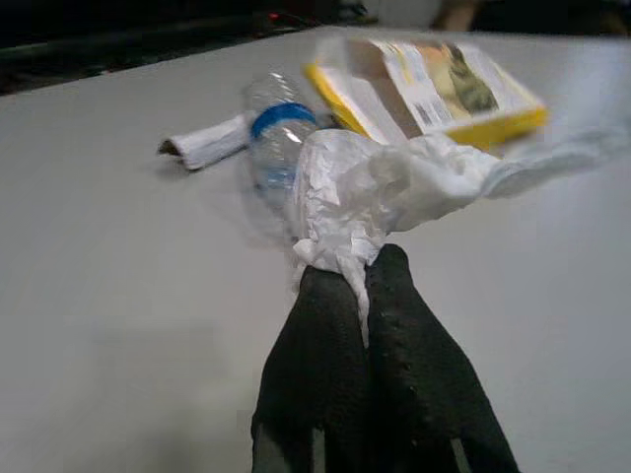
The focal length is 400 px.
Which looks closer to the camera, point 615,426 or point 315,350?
point 315,350

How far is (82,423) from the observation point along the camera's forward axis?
5.37 inches

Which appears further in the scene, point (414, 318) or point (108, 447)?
point (108, 447)

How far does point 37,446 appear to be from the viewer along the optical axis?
0.130 meters

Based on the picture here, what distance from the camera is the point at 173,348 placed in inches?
6.43

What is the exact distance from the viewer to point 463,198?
3.44 inches

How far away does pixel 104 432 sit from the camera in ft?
0.439

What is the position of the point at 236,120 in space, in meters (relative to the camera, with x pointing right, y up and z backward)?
(-0.065, 0.089, -0.310)

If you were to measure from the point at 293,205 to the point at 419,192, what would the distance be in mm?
35

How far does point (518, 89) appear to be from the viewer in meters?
0.328

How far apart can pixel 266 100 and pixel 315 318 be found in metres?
0.227

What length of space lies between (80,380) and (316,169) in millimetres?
122

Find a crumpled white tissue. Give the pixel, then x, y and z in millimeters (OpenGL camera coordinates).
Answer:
(367,186), at (11, 12, -99)

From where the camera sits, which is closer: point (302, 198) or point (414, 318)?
point (414, 318)

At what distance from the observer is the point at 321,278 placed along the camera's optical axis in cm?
8.0

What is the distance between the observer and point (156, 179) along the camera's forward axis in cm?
28.4

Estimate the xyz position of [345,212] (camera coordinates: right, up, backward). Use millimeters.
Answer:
(6, 6, -99)
